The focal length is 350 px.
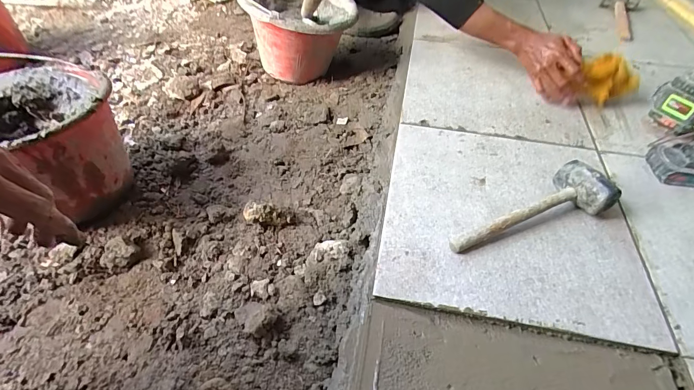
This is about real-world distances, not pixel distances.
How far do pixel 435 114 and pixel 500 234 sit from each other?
0.331 m

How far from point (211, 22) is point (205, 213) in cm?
89.2

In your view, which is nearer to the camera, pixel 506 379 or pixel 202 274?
pixel 506 379

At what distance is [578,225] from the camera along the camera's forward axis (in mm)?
589

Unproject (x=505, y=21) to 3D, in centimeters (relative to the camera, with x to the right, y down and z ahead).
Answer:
(37.1, -40.6, 82.3)

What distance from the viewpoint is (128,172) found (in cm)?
69.3

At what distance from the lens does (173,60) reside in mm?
1041

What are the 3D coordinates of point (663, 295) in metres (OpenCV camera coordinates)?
(0.460, 0.146, 0.510)

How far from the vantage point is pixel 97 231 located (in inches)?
25.64

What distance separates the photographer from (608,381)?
437mm

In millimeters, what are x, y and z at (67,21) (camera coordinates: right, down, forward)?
(-980, -608, 1232)

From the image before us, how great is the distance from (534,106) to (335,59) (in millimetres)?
604

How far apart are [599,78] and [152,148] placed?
3.309 ft

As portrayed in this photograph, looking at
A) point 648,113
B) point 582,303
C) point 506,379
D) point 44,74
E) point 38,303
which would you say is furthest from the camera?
point 648,113

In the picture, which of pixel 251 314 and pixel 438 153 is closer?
pixel 251 314

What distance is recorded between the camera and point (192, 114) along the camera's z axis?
0.899 m

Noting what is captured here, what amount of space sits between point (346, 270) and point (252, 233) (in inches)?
7.94

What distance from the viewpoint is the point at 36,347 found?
51.5 centimetres

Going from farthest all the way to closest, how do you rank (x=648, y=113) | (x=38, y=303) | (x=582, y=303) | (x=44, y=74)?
(x=648, y=113) > (x=44, y=74) > (x=38, y=303) > (x=582, y=303)

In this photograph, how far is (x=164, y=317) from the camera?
546 millimetres

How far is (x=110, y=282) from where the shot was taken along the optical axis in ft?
1.945

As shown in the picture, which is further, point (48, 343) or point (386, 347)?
point (48, 343)

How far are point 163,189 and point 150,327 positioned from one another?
0.299m
